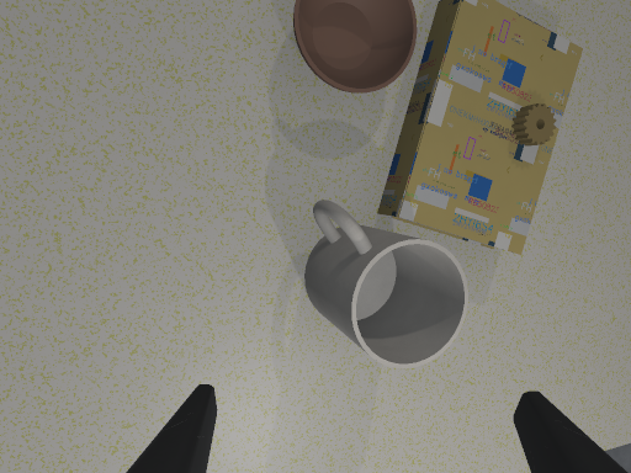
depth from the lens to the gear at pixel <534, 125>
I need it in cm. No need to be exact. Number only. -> 35
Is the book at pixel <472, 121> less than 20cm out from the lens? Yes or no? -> No.
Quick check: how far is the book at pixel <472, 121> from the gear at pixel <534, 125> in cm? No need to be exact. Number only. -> 5
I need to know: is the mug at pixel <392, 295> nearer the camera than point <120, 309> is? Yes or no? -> No.
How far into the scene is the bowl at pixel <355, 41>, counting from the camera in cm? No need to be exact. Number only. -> 35
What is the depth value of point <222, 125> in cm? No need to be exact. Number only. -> 33
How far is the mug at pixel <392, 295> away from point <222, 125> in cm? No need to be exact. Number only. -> 19
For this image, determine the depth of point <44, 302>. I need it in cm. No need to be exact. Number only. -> 30
